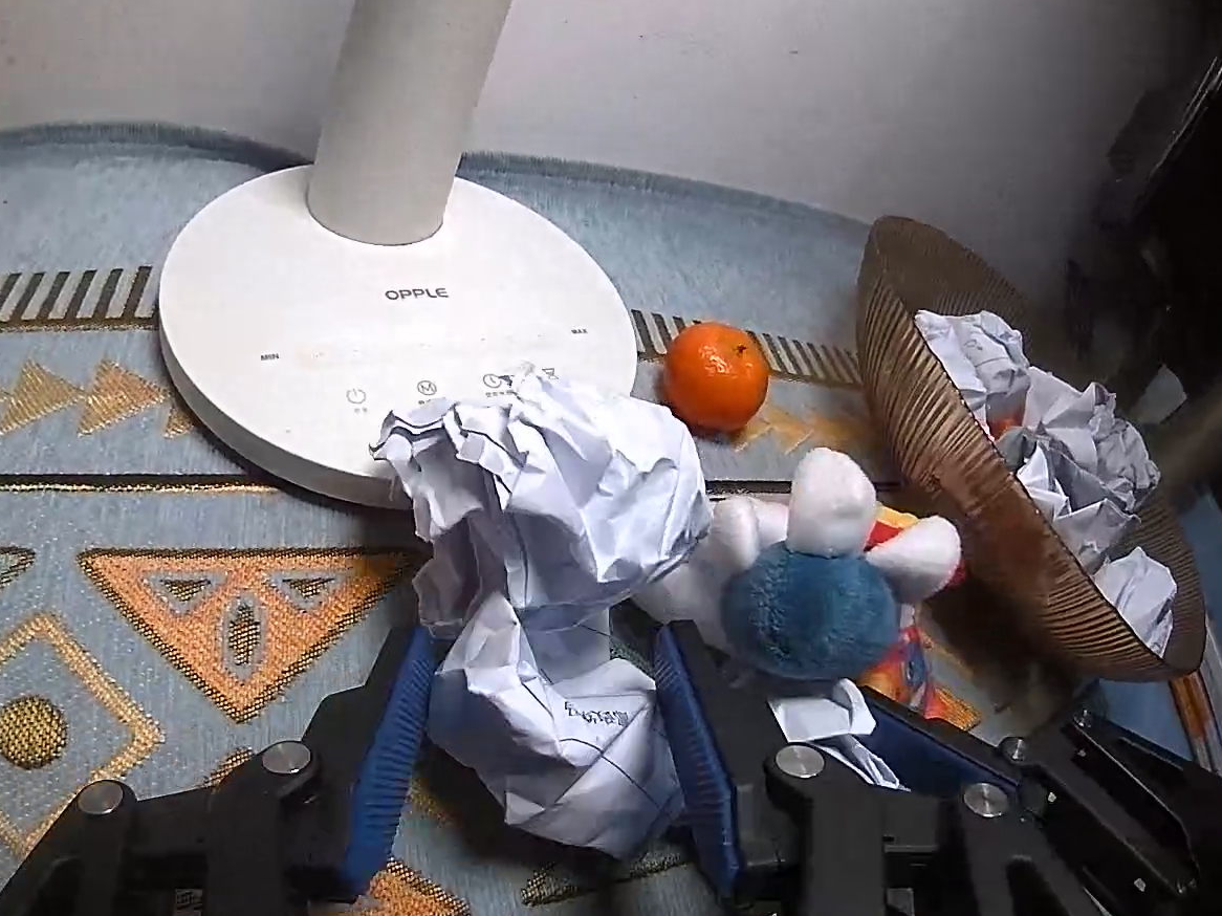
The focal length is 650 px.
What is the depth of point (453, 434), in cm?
11.2
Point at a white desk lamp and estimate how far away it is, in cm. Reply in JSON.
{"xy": [333, 293], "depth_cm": 18.1}
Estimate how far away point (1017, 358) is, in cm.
22.8
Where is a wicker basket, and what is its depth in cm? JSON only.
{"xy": [910, 270], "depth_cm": 30.0}
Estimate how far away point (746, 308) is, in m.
0.298
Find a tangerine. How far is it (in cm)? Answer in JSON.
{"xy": [712, 370], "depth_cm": 20.9}
